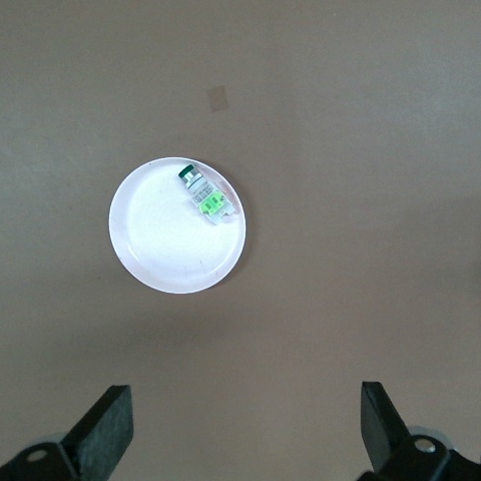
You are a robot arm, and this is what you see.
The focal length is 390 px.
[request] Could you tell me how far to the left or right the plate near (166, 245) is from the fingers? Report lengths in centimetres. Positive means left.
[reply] 14.0
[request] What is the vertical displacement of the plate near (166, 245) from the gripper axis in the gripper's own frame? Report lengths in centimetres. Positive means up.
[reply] 2.8
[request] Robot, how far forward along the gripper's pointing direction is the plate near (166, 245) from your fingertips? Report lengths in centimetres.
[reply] 38.3
